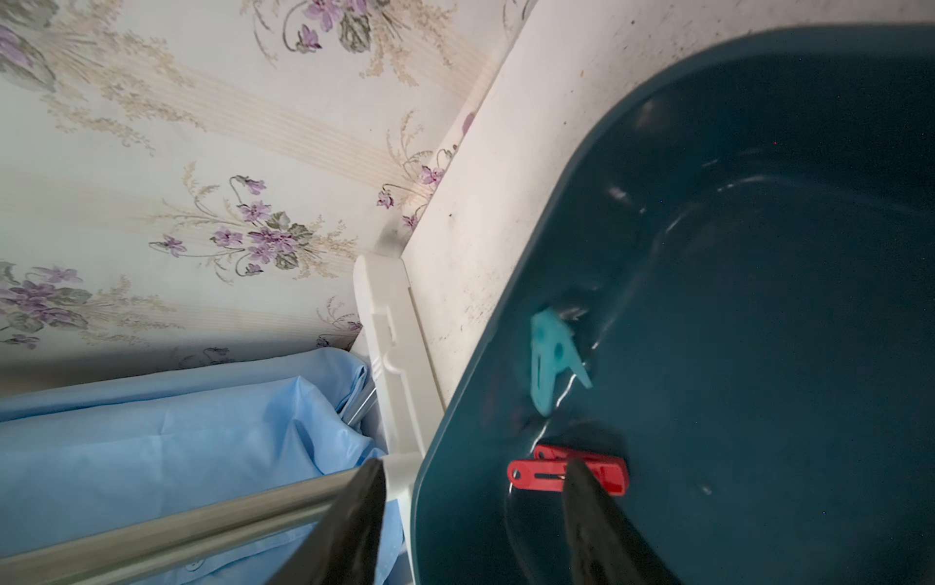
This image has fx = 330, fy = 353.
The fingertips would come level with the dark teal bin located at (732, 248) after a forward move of 56 mm.
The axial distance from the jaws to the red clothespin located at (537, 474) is 47 mm.
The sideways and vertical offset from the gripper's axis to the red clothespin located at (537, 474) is 33 mm to the right and 63 mm down.
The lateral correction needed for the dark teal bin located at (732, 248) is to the right.
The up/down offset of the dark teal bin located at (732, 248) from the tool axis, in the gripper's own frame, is 46 mm up.
